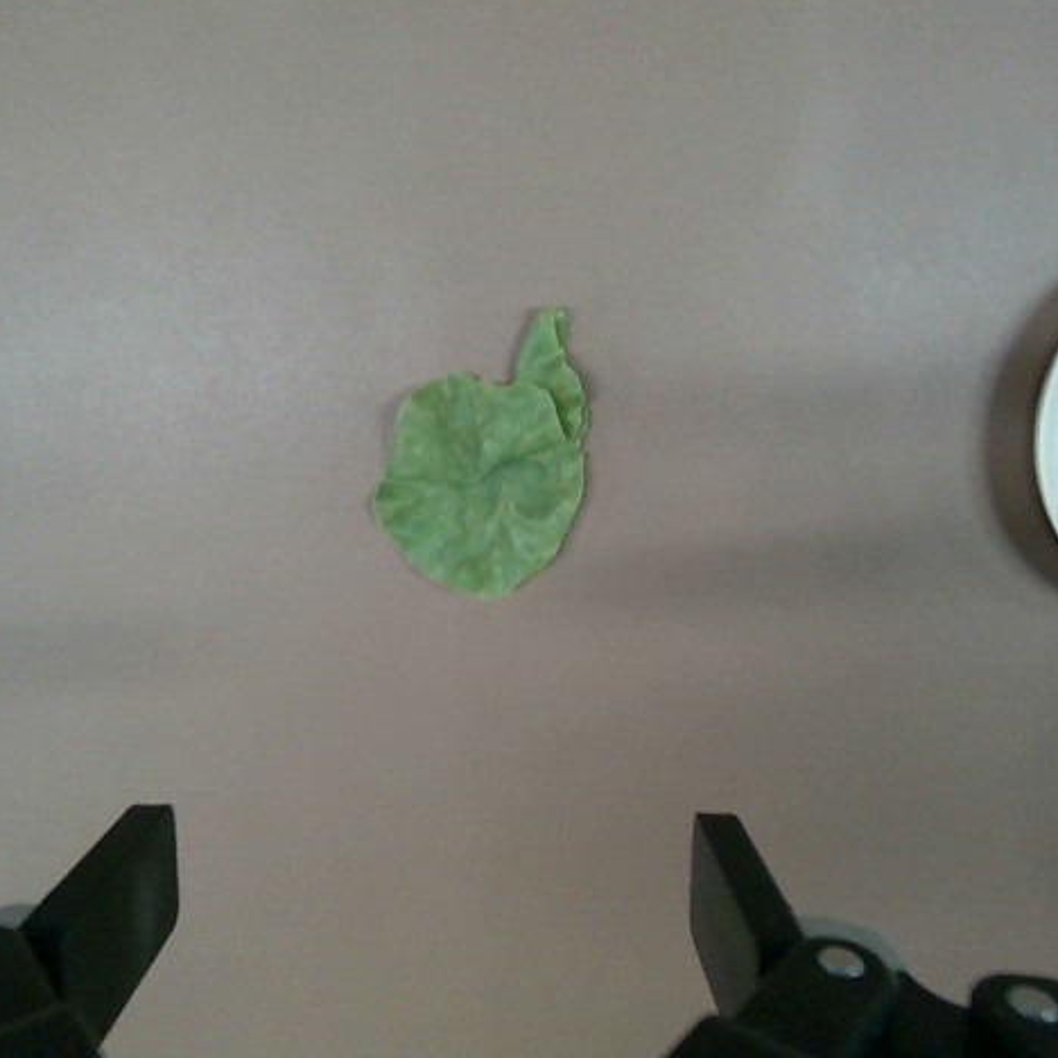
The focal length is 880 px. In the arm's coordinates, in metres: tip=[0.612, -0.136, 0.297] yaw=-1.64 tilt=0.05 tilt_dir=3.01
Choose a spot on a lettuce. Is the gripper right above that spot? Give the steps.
Lettuce: at (484, 480)
Spot straight below the gripper: (473, 566)
Gap right in the image ≈ 0.007 m
Gap up in the image ≈ 0.045 m
Image right, in the arm's axes = (cos(yaw), sin(yaw)) = (cos(-1.64), sin(-1.64)) = (-0.069, -0.998)
Image up, in the arm's axes = (-sin(yaw), cos(yaw)) = (0.998, -0.069)
Move = gap right × image right + gap up × image up = 0.007 × (-0.069, -0.998) + 0.045 × (0.998, -0.069) = (0.044, -0.010) m
Goal = tip + move = (0.612, -0.136) + (0.044, -0.010) = (0.656, -0.146) m
Length of the move = √(0.044² + (-0.010)²) = 0.045 m
Lined up (within 0.02 m)? 0.045 ≥ 0.02, so no
